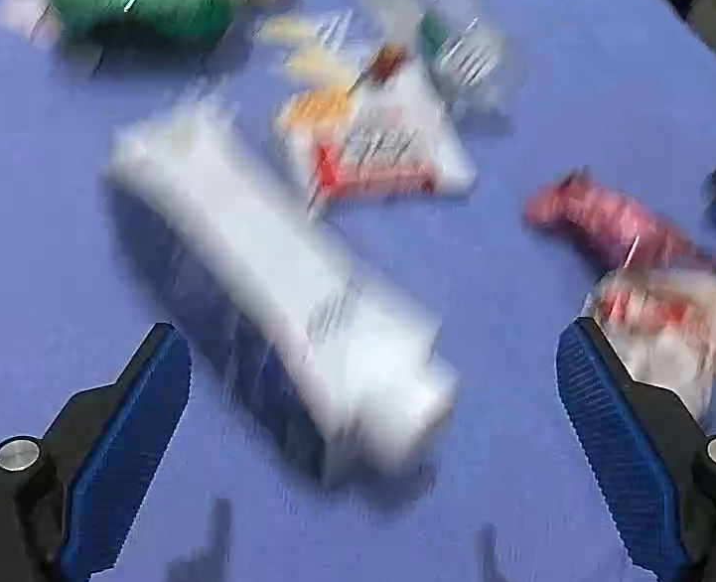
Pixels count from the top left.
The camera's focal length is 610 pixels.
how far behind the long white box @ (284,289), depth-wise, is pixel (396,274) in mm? Approximately 78 mm.
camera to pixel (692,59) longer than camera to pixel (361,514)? Yes.
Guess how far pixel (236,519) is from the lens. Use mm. Approximately 181 mm.
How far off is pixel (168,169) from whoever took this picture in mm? Approximately 184 mm.
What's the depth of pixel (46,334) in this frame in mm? Approximately 198 mm.
